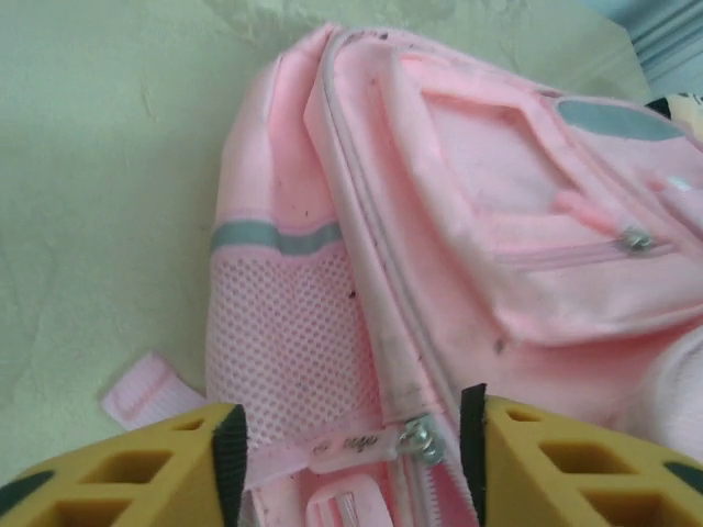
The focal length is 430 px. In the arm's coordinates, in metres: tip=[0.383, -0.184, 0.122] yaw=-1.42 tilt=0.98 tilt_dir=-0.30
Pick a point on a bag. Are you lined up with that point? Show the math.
Bag: pixel (443, 224)
Going straight down, the gripper lands at: (261, 422)
Error right in the picture ≈ 0.064 m
Error up in the picture ≈ 0.078 m
Picture right, in the arm's axes = (cos(yaw), sin(yaw)) = (cos(-1.42), sin(-1.42)) = (0.150, -0.989)
Picture up, in the arm's axes = (-sin(yaw), cos(yaw)) = (0.989, 0.150)
Move = error right × picture right + error up × picture up = 0.064 × (0.150, -0.989) + 0.078 × (0.989, 0.150) = (0.087, -0.052) m
Goal = tip + move = (0.383, -0.184) + (0.087, -0.052) = (0.470, -0.236) m
Length of the move = √(0.087² + (-0.052)²) = 0.101 m
Lined up (within 0.02 m)? 0.101 ≥ 0.02, so no
